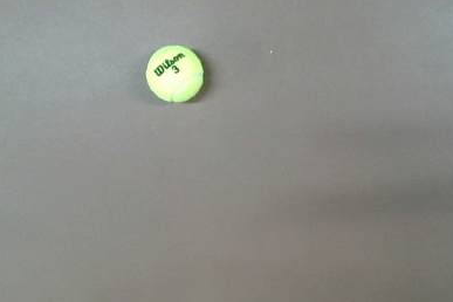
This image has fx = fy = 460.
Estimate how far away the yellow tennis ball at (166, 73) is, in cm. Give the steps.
True size: about 6.7 cm
Endpoints: (146, 73), (203, 73)
Apparent size = 203 - 146 = 57 px
Depth = focal length * true size / apparent size = 460 * 6.7 / 57 = 54.1 cm
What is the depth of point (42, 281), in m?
0.645
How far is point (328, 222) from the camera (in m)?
0.622
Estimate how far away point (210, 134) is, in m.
0.601
